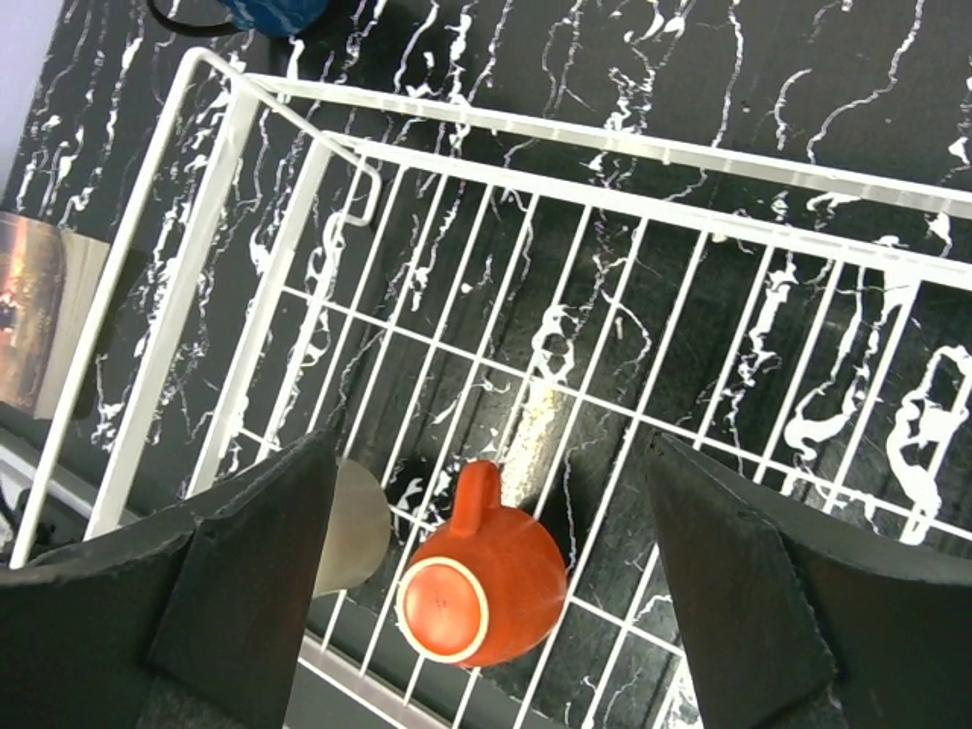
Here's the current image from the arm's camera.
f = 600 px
> hey, quick one: if someone slid the dark blue mug over to the orange cup, would it be getting closer to the camera or farther from it?
closer
> Is the orange cup narrow enough for the fingers, given they open to 50 mm? (yes/no)
no
> Seen from the wrist camera, is moving the orange cup toward the dark blue mug a move to the right or to the left?
left
> To reach the orange cup, does the dish rack at pixel (x=331, y=667) need to go left or right, judging by the image?
right
